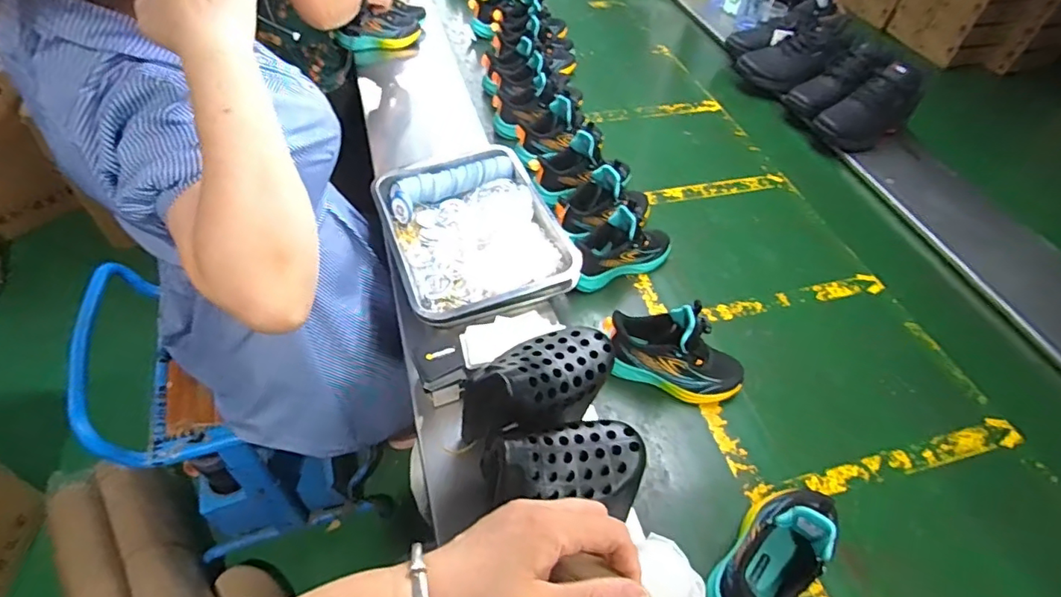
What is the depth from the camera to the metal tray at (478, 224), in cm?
87.8
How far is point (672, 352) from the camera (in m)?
0.725
